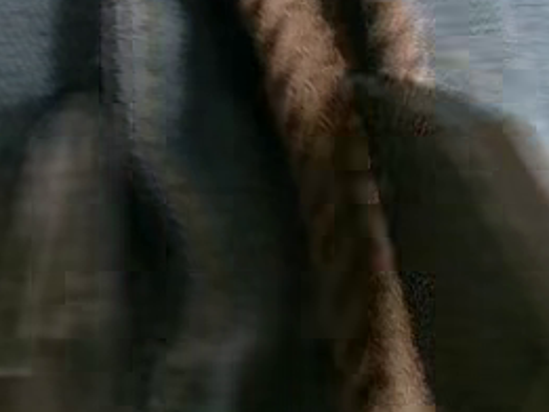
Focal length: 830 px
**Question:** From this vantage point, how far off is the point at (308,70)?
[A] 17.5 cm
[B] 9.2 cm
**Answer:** [B]

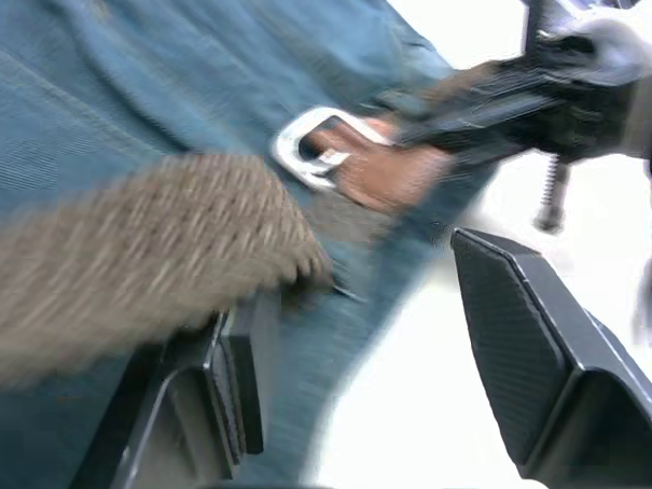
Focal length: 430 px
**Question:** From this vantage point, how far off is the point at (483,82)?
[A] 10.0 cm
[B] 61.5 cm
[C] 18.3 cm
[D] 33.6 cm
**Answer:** [C]

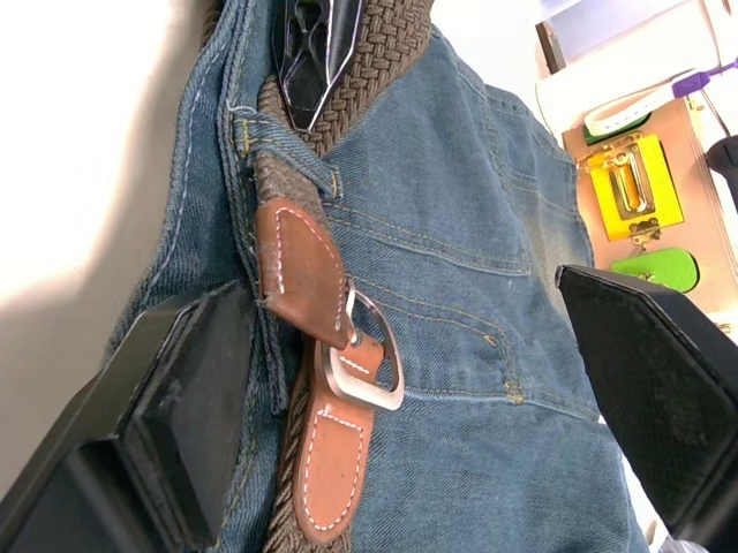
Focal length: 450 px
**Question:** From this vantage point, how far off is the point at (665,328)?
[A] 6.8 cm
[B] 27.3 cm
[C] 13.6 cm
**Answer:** [A]

